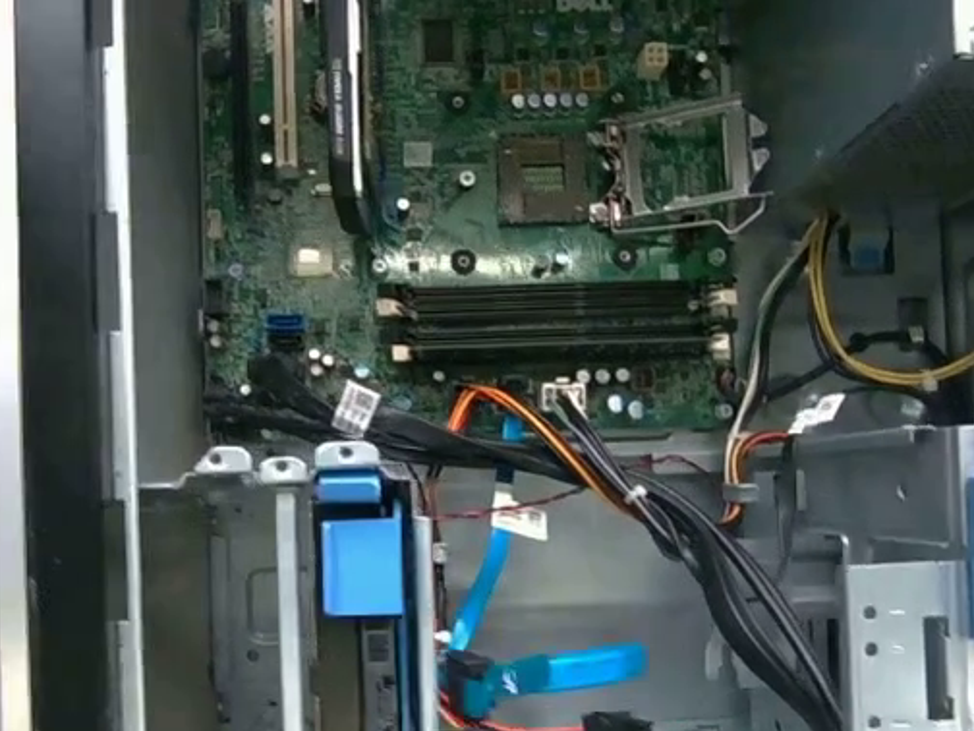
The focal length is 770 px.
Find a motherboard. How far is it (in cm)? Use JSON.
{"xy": [464, 192], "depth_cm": 35.6}
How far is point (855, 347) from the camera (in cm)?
36.3
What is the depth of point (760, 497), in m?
0.332
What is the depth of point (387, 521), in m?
0.212
